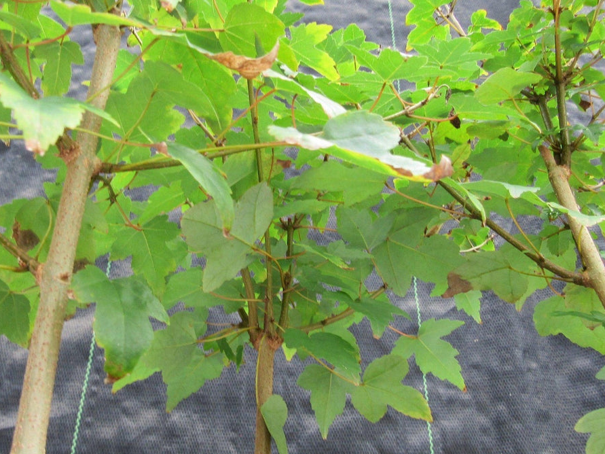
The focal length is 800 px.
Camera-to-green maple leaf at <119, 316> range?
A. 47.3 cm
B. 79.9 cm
A
